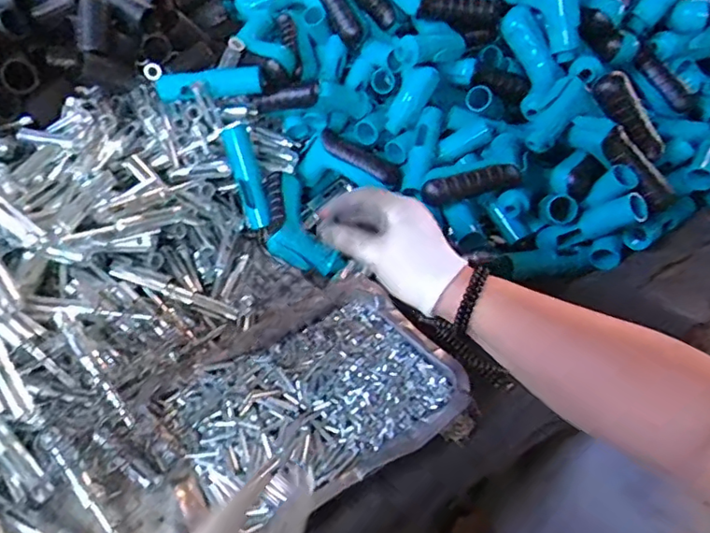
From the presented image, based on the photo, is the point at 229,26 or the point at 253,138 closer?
the point at 253,138

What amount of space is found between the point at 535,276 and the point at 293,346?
0.27m

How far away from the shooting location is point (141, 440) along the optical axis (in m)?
0.47

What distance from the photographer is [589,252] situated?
2.084ft

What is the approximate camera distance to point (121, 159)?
0.63m

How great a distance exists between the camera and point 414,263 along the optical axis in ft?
1.58

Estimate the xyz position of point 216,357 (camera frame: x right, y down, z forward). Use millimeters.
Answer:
(-128, 84, 525)

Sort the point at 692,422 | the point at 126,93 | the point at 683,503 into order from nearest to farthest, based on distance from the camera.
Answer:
the point at 692,422 < the point at 683,503 < the point at 126,93

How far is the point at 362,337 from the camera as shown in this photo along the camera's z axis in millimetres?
565

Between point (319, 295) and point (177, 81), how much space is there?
0.31 meters

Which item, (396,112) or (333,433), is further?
(396,112)

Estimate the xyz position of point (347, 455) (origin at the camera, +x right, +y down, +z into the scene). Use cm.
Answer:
(-0.6, 15.4, 46.4)

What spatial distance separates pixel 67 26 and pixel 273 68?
0.24 meters

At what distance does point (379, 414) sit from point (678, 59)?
2.135ft

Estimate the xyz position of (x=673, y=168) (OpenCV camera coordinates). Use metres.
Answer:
(0.374, -0.115, 0.670)

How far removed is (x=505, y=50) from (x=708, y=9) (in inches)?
10.42

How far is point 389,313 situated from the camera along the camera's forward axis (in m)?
0.57

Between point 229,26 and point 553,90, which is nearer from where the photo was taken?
point 553,90

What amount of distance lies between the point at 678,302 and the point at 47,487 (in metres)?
0.59

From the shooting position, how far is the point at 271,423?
1.564 ft

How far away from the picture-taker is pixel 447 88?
29.06 inches

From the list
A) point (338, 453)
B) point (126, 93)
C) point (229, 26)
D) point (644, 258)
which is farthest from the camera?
point (229, 26)

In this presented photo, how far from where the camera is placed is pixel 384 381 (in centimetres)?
52.0
